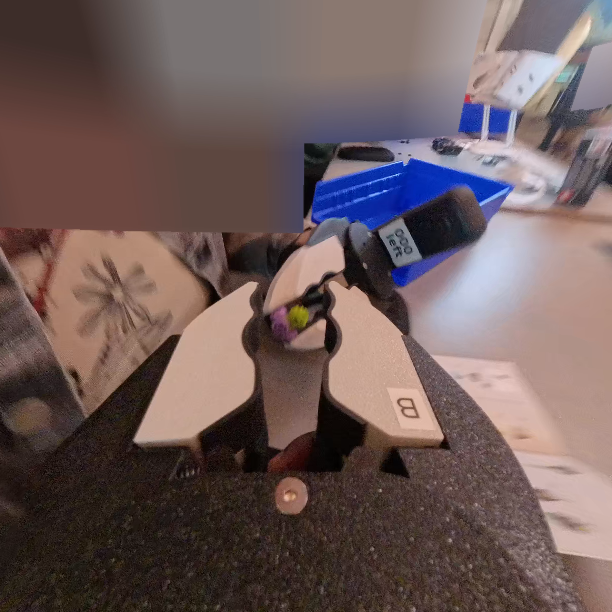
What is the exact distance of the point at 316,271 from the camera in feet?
0.63

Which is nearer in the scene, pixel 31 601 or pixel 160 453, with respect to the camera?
pixel 31 601

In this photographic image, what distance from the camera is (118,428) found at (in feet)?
0.21

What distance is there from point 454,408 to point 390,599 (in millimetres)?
44

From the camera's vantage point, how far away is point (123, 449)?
0.06 metres

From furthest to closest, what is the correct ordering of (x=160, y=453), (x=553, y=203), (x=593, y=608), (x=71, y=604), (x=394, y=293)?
(x=553, y=203), (x=394, y=293), (x=593, y=608), (x=160, y=453), (x=71, y=604)

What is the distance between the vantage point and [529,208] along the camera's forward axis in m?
0.66

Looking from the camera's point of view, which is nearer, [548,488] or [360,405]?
[360,405]

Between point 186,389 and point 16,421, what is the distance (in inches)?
5.43

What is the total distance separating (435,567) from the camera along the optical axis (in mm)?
43

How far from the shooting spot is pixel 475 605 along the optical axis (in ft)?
0.13

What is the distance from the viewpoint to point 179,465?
5.8 centimetres

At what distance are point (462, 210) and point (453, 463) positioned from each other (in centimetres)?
19.1

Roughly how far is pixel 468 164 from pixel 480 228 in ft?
3.10

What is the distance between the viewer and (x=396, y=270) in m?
0.41

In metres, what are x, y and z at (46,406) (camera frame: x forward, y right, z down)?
(0.148, -0.143, 0.055)

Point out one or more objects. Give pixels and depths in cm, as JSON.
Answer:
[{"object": "blue plastic bin", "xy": [413, 188], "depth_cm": 61.9}]

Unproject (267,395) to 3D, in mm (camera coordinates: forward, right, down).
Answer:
(285, -40, 93)
